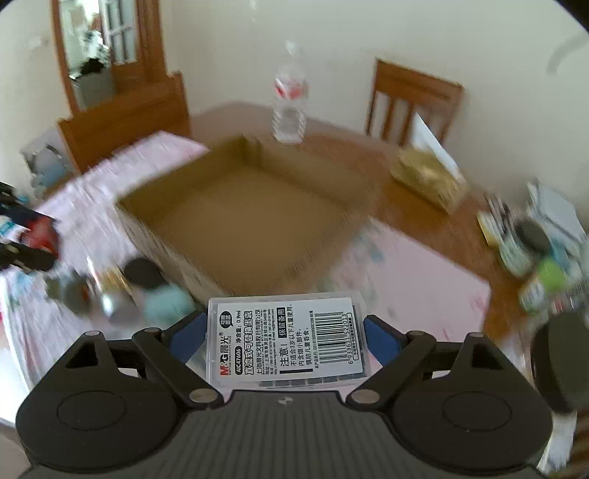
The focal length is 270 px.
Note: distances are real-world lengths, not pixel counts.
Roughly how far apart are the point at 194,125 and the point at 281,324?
0.670 meters

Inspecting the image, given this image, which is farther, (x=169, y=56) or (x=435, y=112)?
(x=169, y=56)

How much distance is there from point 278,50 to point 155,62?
1.114 m

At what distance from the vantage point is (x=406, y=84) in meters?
0.902

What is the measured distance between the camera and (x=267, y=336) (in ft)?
0.430

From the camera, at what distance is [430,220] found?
405 mm

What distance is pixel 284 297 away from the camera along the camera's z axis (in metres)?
0.144

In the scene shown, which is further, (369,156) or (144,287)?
(369,156)

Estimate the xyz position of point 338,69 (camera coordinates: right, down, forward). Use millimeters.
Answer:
(258, -882, 1089)

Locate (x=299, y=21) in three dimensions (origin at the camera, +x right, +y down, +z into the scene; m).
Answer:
(0.071, -1.145, 1.001)

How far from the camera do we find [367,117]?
3.584 ft

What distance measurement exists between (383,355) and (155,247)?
25.3 centimetres

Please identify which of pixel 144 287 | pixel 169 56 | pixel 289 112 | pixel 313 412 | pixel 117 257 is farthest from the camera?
pixel 169 56

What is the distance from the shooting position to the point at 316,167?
38.8 cm

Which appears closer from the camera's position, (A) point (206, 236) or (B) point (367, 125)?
(A) point (206, 236)

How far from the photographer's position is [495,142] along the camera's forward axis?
84.8cm

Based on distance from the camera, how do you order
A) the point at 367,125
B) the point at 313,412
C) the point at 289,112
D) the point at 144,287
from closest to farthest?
1. the point at 313,412
2. the point at 144,287
3. the point at 289,112
4. the point at 367,125

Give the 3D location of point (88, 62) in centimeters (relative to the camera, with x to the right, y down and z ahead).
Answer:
(-210.8, -203.6, 180.4)

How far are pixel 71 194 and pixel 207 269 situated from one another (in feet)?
1.339

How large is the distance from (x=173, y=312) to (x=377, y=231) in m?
0.288

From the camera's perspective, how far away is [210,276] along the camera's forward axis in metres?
0.224

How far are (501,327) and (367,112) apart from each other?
1.180 meters

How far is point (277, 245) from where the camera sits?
0.344 m
